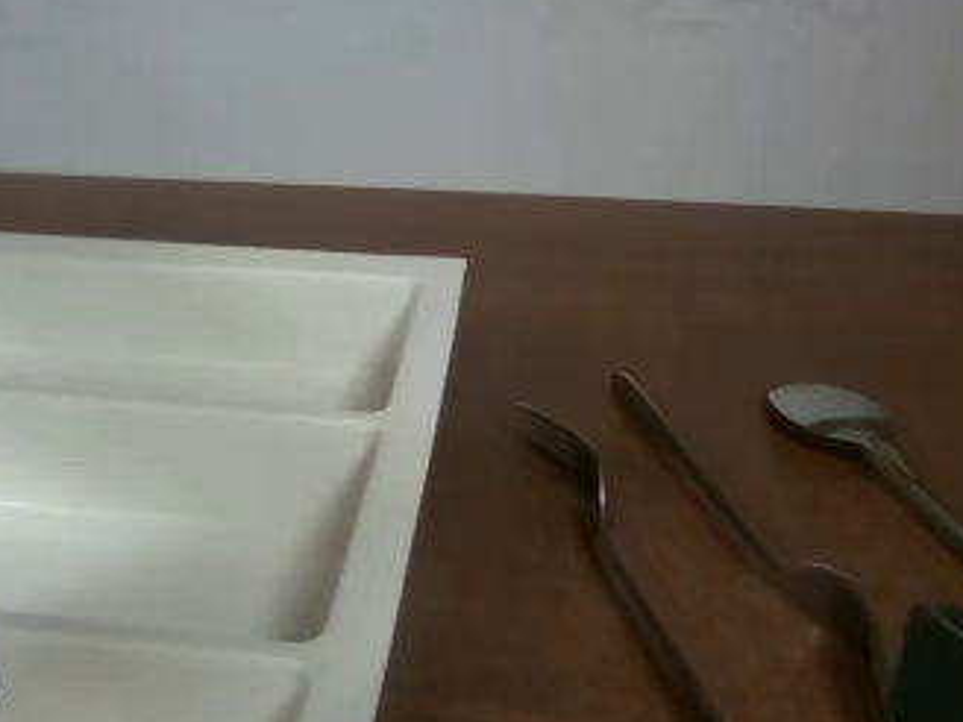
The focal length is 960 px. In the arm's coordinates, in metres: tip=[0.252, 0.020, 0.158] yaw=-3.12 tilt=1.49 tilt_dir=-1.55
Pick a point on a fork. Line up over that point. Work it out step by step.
Fork: at (641, 609)
Going straight down, the gripper lands: below the picture
Error right in the picture ≈ 0.069 m
Error up in the picture ≈ 0.161 m
Picture right, in the arm's axes = (cos(yaw), sin(yaw)) = (cos(-3.12), sin(-3.12)) = (-1.000, -0.022)
Picture up, in the arm's axes = (-sin(yaw), cos(yaw)) = (0.022, -1.000)
Move = error right · picture right + error up · picture up = 0.069 · (-1.000, -0.022) + 0.161 · (0.022, -1.000) = (-0.065, -0.163) m
New position = tip + move = (0.252, 0.020) + (-0.065, -0.163) = (0.187, -0.143) m
Distance to move = √((-0.065)² + (-0.163)²) = 0.175 m
Lined up before moving (within 0.02 m)? 0.175 ≥ 0.02, so no
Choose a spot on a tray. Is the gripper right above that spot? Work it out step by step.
Tray: at (86, 503)
Going straight down, the gripper lands: below the picture
Error right in the picture ≈ -0.131 m
Error up in the picture ≈ 0.208 m
Picture right, in the arm's axes = (cos(yaw), sin(yaw)) = (cos(-3.12), sin(-3.12)) = (-1.000, -0.022)
Picture up, in the arm's axes = (-sin(yaw), cos(yaw)) = (0.022, -1.000)
Move = error right · picture right + error up · picture up = -0.131 · (-1.000, -0.022) + 0.208 · (0.022, -1.000) = (0.136, -0.205) m
New position = tip + move = (0.252, 0.020) + (0.136, -0.205) = (0.388, -0.185) m
Distance to move = √(0.136² + (-0.205)²) = 0.246 m
Lined up (within 0.02 m)? 0.246 ≥ 0.02, so no
